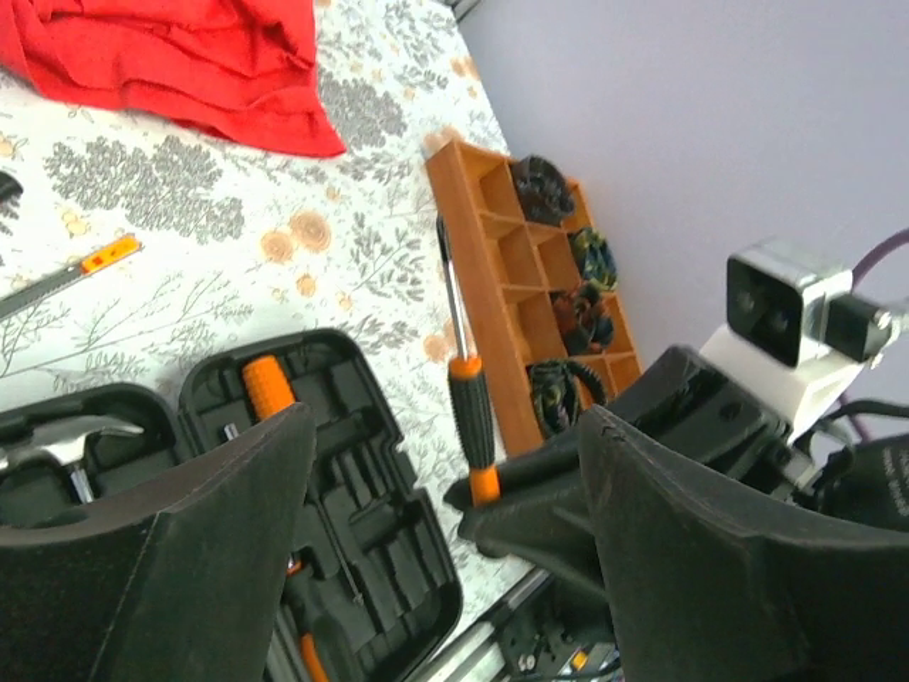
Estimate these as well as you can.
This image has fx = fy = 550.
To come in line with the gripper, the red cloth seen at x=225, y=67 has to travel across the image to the right.
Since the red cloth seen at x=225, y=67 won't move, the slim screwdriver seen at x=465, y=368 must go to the left in the image to meet it.
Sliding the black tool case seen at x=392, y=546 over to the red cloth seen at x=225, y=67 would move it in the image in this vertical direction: up.
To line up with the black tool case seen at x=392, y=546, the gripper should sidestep left.
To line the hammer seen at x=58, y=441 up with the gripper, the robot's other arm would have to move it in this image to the right.
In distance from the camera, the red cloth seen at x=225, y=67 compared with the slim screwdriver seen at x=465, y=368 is farther.
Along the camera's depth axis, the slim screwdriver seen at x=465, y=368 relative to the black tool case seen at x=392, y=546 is closer.
